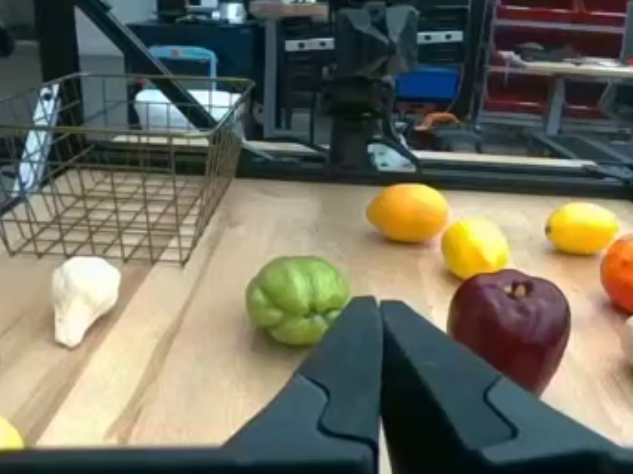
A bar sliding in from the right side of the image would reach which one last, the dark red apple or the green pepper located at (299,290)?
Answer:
the green pepper
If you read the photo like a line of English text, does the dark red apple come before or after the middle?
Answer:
after
